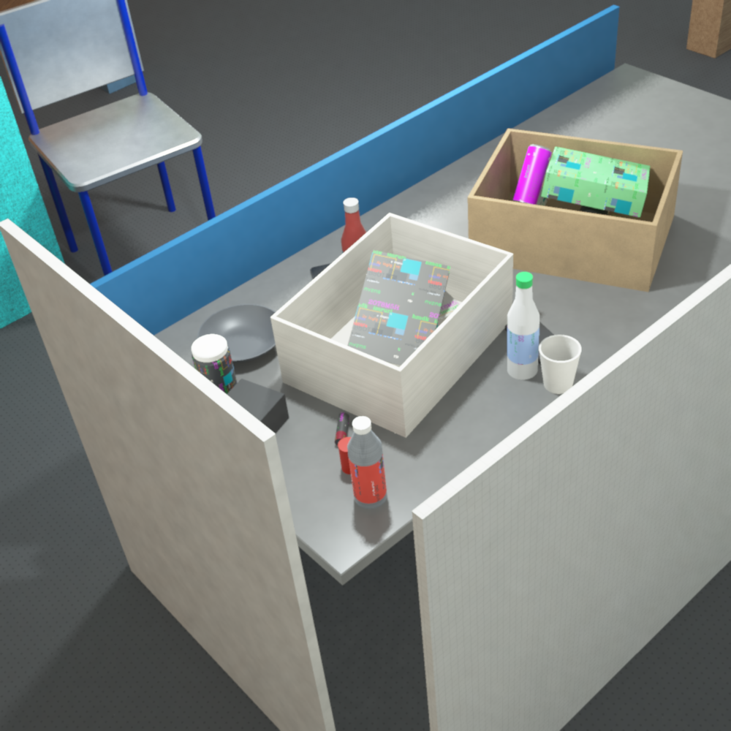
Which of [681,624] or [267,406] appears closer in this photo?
[267,406]

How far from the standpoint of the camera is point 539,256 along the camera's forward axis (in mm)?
2269

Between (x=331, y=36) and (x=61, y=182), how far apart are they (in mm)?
1492

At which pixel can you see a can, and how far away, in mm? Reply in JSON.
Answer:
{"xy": [532, 175], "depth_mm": 2321}

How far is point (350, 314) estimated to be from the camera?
2.22m

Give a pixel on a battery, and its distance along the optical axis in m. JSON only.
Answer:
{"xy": [341, 427], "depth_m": 1.967}

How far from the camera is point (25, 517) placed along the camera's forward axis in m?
2.74

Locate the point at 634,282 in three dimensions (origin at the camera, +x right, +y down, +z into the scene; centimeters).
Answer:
(57.1, -17.6, 221.7)

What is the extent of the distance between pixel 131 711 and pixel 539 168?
4.911 feet

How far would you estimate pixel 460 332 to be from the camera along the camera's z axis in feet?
6.57

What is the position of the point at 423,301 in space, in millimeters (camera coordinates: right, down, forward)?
(115, -127, 2070)

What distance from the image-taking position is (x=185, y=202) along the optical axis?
12.479ft

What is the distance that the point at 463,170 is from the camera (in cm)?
263.6

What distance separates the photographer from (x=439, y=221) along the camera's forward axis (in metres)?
2.48

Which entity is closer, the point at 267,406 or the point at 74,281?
the point at 74,281

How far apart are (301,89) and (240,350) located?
2.47 m

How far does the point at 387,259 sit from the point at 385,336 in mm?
172

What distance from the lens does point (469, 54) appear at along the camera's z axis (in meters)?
4.49

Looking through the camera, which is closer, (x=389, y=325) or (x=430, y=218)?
(x=389, y=325)
